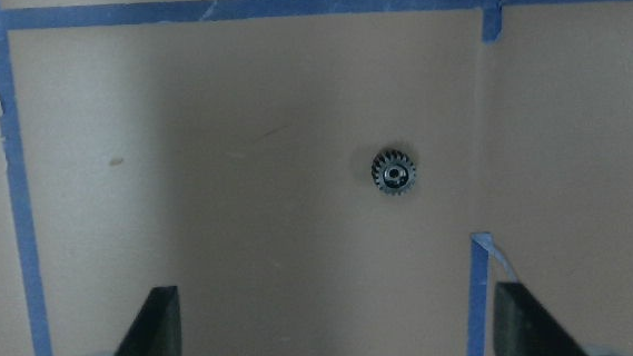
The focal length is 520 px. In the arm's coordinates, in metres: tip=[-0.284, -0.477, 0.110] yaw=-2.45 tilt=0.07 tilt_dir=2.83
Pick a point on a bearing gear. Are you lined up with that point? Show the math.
Bearing gear: at (393, 168)
Going straight down, the gripper lands at: (310, 183)
Gap right in the picture ~ 0.042 m
Gap up in the picture ~ 0.008 m
Picture right, in the arm's axes = (cos(yaw), sin(yaw)) = (cos(-2.45), sin(-2.45)) = (-0.770, -0.638)
Picture up, in the arm's axes = (-sin(yaw), cos(yaw)) = (0.638, -0.770)
Move = gap right * picture right + gap up * picture up = 0.042 * (-0.770, -0.638) + 0.008 * (0.638, -0.770) = (-0.027, -0.033) m
Goal = tip + move = (-0.284, -0.477) + (-0.027, -0.033) = (-0.311, -0.510) m
Distance to move = sqrt((-0.027)**2 + (-0.033)**2) = 0.043 m
Lined up (within 0.02 m)? 0.043 >= 0.02, so no
